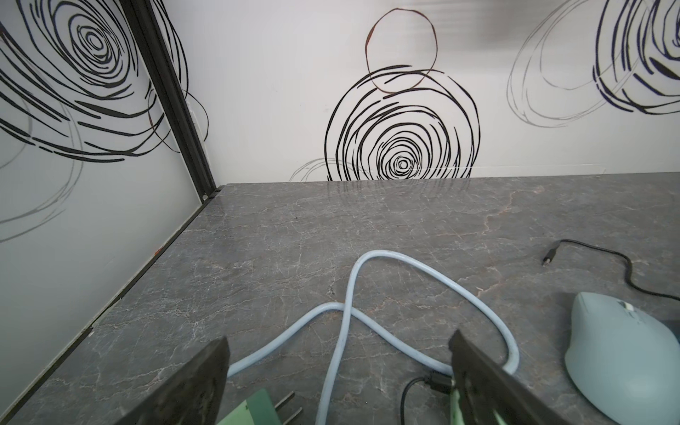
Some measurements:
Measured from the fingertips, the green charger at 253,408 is 115 mm away.
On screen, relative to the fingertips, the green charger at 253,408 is lower.
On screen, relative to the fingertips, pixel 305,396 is lower.
